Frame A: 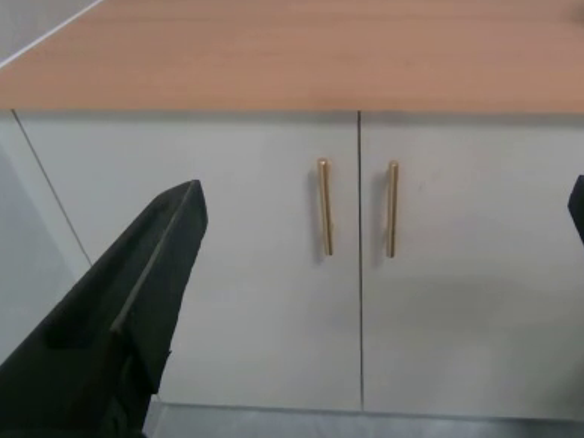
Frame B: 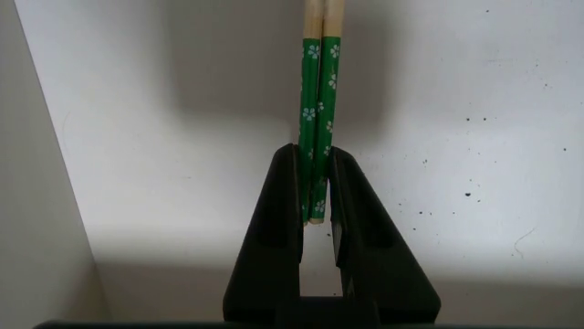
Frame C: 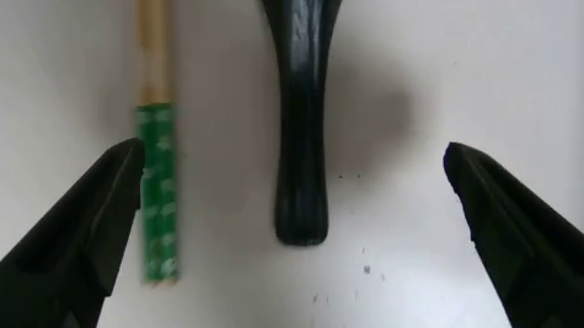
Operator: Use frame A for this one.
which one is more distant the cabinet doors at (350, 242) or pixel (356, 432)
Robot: pixel (356, 432)
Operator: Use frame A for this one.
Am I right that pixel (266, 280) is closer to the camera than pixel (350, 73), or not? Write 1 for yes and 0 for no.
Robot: 0
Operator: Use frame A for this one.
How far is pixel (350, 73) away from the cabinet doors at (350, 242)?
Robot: approx. 0.209 m
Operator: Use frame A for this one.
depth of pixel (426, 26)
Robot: approx. 0.625 m
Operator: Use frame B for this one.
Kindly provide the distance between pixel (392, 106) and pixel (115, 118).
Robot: approx. 0.126 m
